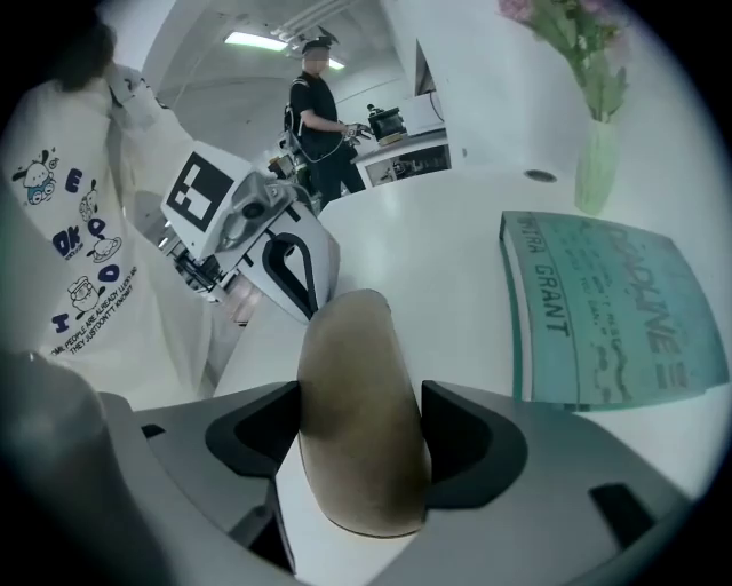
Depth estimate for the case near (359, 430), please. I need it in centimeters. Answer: 6.1 centimeters, roughly.
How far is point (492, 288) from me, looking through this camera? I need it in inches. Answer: 5.5 inches.
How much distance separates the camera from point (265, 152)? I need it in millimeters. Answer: Looks like 2638 millimeters.
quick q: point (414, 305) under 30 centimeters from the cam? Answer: Yes.
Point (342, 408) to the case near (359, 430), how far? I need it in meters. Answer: ~0.012 meters
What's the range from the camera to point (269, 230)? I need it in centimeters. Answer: Approximately 14.1 centimeters.
